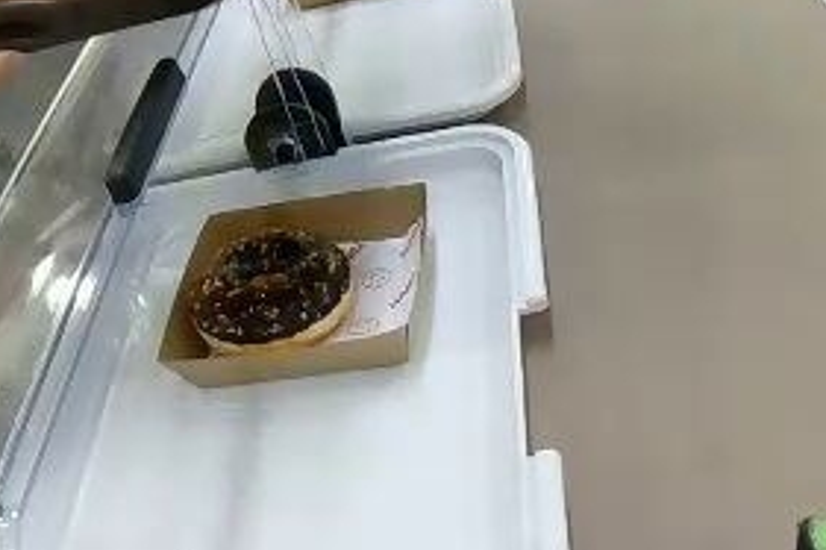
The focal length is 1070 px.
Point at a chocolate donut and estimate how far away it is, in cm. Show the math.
Location: (274, 289)
Opposite edges: (196, 297), (351, 283)
Size in the image = sqrt((351 - 196)^2 + (297 - 283)^2) = 156 px
Actual size: about 9.0 cm
Distance from the camera = focal length * actual size / size in the image = 1070 * 9.0 / 156 = 61.7 cm
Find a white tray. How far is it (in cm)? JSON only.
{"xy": [365, 522], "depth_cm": 48.3}
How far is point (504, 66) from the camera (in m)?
0.730
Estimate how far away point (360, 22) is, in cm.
88.4
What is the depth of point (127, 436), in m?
0.562
